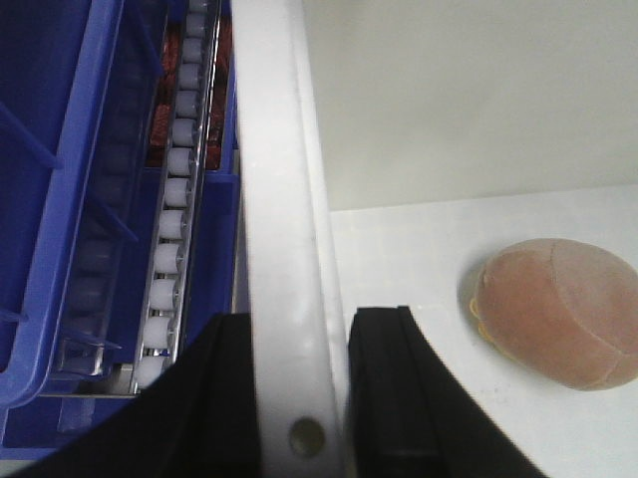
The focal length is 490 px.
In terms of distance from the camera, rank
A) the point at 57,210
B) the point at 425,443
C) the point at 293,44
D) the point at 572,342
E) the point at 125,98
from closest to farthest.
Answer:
the point at 425,443 < the point at 293,44 < the point at 572,342 < the point at 57,210 < the point at 125,98

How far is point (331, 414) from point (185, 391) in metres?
0.024

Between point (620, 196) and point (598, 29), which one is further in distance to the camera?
point (620, 196)

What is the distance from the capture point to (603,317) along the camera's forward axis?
0.258 m

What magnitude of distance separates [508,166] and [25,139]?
0.287 meters

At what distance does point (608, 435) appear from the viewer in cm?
29.7

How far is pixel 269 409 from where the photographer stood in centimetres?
7.9

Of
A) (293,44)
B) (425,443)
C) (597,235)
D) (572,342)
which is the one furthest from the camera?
(597,235)

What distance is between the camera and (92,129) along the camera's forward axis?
334mm

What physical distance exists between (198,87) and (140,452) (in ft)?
1.717

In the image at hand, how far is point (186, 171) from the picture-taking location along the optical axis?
0.496 metres

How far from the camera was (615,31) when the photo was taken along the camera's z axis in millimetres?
205

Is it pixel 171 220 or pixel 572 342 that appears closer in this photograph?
pixel 572 342

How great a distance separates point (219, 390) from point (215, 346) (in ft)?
0.039

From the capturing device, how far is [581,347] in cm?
25.6

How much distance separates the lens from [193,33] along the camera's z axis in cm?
57.3

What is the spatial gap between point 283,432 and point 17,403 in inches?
9.96

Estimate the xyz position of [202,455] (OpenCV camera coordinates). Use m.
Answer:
(-0.015, 0.035, 0.073)

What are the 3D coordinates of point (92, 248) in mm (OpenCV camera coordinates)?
(-160, 23, 375)

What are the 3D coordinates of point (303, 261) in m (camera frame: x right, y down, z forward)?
(0.000, 0.008, 0.089)

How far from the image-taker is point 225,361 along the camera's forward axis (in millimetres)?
92

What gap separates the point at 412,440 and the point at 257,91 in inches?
2.69

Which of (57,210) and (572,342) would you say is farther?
(57,210)
